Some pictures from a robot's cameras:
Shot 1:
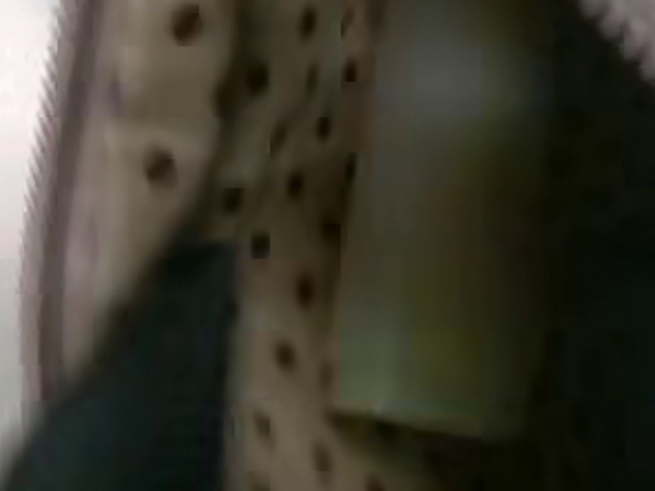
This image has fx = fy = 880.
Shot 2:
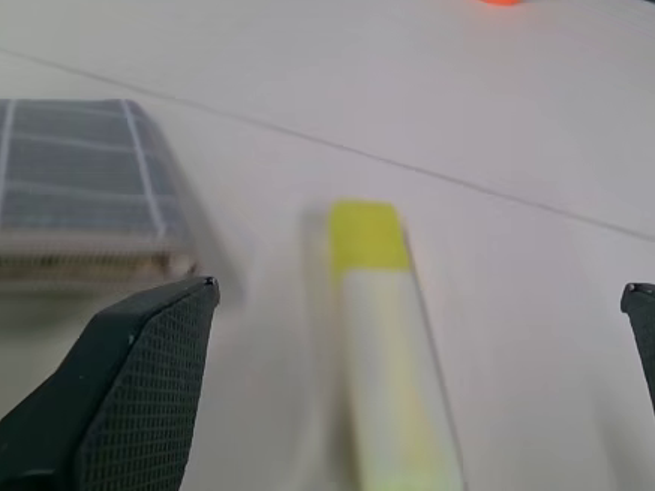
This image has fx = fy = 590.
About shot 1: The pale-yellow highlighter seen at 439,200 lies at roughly 104 millimetres from the camera.
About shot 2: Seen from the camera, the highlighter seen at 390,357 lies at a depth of 176 millimetres.
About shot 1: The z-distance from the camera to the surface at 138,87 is 73 millimetres.
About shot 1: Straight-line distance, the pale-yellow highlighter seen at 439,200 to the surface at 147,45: 44 millimetres.
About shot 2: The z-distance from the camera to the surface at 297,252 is 217 millimetres.
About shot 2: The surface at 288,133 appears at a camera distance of 287 millimetres.
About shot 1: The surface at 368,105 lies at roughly 107 millimetres from the camera.
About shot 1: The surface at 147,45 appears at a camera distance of 72 millimetres.
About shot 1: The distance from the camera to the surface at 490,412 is 105 millimetres.
